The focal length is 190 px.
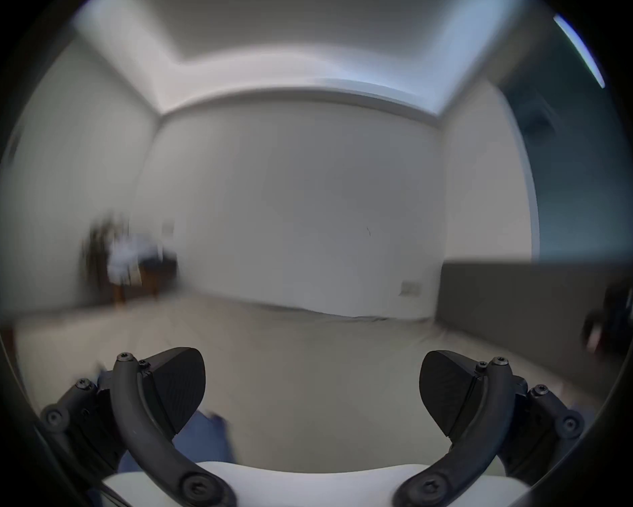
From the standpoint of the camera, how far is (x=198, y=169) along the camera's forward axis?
154.3 cm

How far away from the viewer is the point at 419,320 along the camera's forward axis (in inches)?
48.15

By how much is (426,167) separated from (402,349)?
1449 mm

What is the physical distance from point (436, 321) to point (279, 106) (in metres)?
2.33

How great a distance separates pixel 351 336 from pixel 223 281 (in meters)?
1.12

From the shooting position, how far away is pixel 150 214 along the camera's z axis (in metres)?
1.57

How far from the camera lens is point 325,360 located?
679 mm

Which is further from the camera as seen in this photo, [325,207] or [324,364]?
[325,207]

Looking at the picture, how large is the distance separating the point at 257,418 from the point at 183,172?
7.027ft

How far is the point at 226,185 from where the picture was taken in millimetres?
1505

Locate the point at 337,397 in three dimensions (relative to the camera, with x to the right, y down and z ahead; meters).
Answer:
(0.060, 0.415, 0.446)

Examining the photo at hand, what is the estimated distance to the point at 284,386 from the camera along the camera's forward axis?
1.612 ft

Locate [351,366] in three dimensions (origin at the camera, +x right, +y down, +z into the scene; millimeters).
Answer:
(134, 425, 636)

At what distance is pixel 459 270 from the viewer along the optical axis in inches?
42.90

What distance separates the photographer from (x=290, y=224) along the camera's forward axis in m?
1.44

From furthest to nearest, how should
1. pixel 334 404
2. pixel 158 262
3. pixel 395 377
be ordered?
pixel 158 262 > pixel 395 377 > pixel 334 404

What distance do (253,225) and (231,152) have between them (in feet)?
2.59

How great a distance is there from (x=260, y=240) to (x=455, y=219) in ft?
5.10

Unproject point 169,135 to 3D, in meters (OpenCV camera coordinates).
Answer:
(-1.828, -1.486, 1.622)

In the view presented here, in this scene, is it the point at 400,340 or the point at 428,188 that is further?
the point at 428,188

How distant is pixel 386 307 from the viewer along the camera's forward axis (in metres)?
1.35

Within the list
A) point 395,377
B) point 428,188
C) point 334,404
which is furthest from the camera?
point 428,188

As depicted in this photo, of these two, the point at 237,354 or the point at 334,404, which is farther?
the point at 237,354
